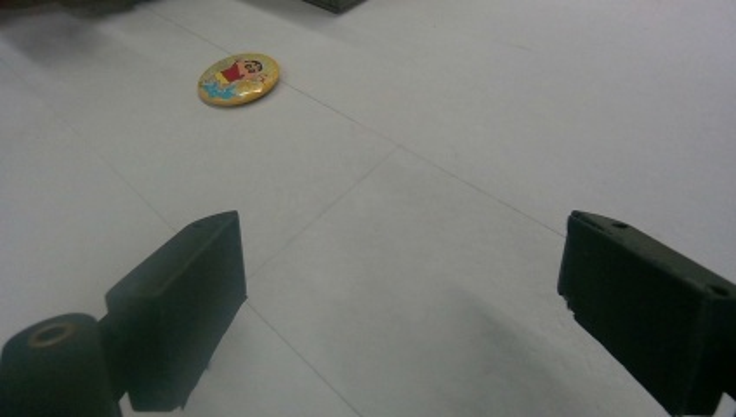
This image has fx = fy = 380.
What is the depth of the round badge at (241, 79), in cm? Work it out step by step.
Actual span ≈ 4.1 cm
Edges: (200, 79), (276, 79)
Apparent span = 276 − 200 = 76 px
Distance from the camera = focal length × actual span ÷ apparent span = 380 × 4.1 ÷ 76 = 20.5 cm
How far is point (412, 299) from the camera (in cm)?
12.9
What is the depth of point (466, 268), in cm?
13.5
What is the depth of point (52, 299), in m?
0.133
